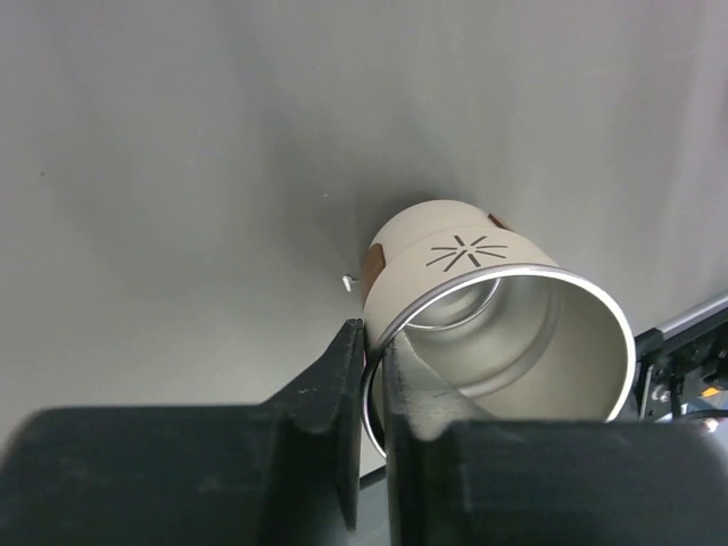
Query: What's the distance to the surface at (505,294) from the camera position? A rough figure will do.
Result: About 18 cm.
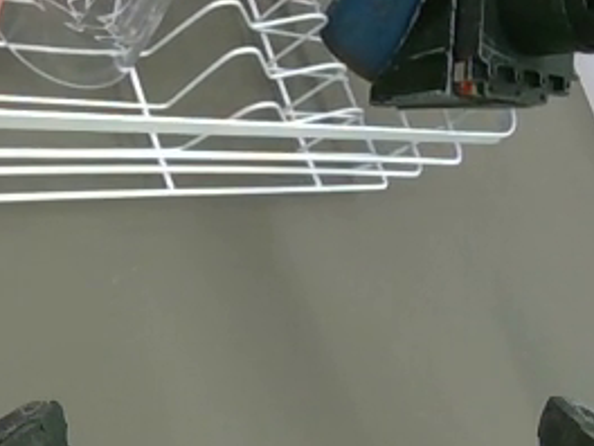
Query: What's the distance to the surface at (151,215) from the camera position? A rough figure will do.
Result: About 47 cm.
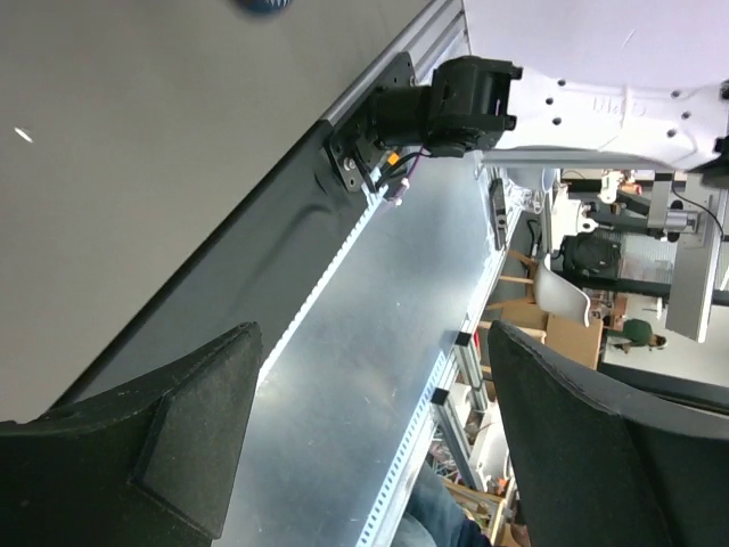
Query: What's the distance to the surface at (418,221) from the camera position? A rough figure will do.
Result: About 64 cm.
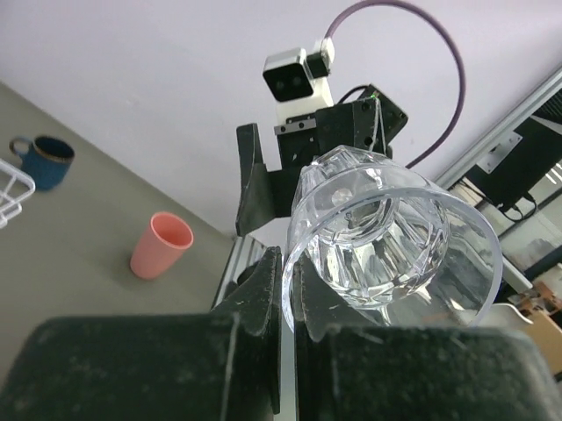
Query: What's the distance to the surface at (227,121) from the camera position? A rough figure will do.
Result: About 80 cm.
